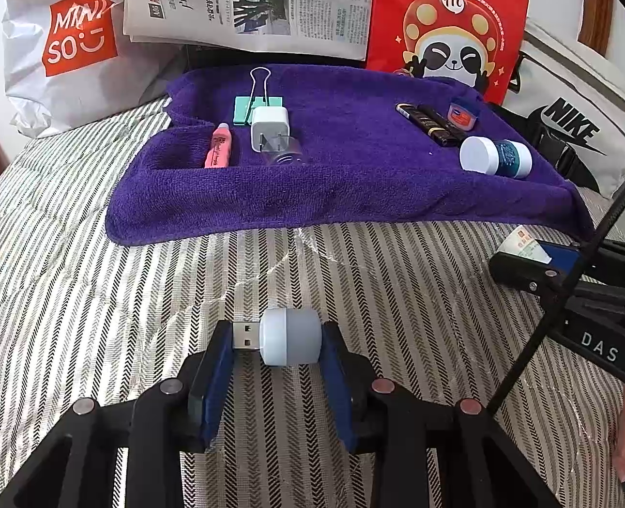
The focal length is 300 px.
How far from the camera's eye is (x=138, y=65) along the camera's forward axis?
0.224m

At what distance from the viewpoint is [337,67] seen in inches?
10.93

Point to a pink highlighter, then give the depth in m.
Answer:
[219, 145], 0.186 m

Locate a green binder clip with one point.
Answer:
(256, 100)

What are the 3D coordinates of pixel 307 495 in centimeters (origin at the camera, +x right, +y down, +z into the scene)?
(0.1, 8.9, 8.3)

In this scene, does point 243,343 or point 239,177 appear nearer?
point 243,343

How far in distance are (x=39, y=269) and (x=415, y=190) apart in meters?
0.230

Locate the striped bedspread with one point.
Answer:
[89,306]

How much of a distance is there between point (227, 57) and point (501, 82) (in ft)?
1.222

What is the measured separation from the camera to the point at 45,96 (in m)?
0.184

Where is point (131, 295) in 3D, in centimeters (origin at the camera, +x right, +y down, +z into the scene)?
(-8.9, 2.1, 12.7)

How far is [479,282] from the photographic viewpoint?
157mm

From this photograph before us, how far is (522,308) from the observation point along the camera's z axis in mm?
148

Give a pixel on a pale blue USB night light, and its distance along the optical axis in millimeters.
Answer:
[290, 344], 103 millimeters

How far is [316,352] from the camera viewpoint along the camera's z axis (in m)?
0.106

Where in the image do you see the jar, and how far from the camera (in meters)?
(510, 159), 0.203 meters

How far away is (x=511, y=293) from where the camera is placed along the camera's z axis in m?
0.154

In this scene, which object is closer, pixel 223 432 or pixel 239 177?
pixel 223 432

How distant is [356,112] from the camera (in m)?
0.269

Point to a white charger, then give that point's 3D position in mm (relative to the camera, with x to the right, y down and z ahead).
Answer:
(269, 128), at (-28, -87, 191)

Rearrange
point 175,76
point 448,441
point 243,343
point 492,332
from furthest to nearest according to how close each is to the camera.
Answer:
point 175,76 > point 492,332 > point 243,343 > point 448,441

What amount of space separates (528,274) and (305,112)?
226 mm

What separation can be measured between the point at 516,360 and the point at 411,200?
10.8 centimetres
